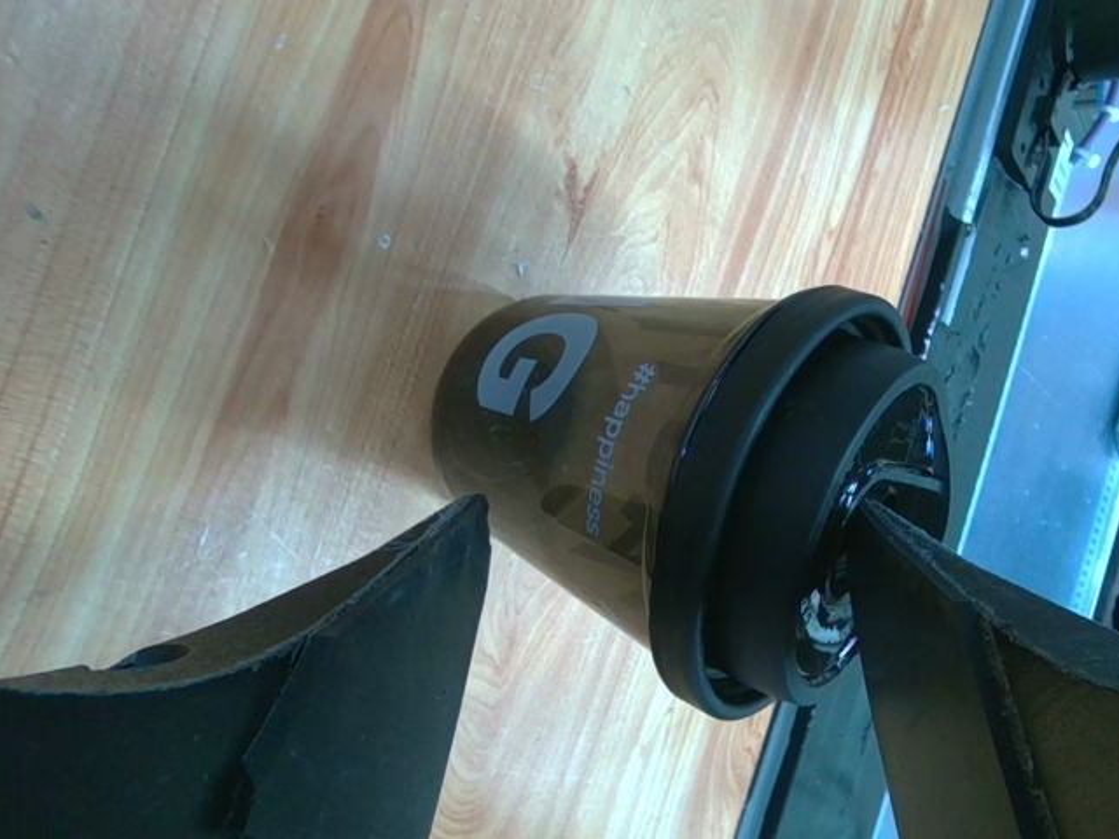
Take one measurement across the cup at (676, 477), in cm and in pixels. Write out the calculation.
Physical size ≈ 7.9 cm
Endpoints: (574, 593), (845, 288)
Size in pixels = √((845 - 574)² + (593 - 288)²) = 408 px
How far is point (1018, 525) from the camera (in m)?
0.565
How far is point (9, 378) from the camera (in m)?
0.133
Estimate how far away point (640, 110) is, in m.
0.229
